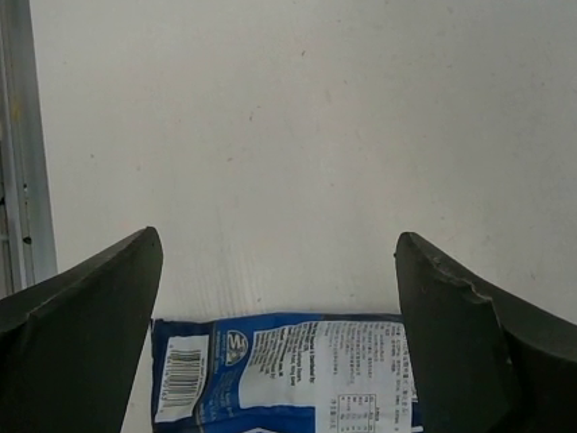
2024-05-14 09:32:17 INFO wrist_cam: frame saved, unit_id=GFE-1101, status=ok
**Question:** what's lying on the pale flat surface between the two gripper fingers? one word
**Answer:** Packet

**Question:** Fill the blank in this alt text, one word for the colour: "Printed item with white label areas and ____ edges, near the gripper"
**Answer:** Blue

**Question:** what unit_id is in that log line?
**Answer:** The unit_id is GFE-1101.

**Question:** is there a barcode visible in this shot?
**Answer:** Yes, there's a barcode visible.

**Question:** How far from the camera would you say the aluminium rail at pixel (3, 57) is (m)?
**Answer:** 0.418

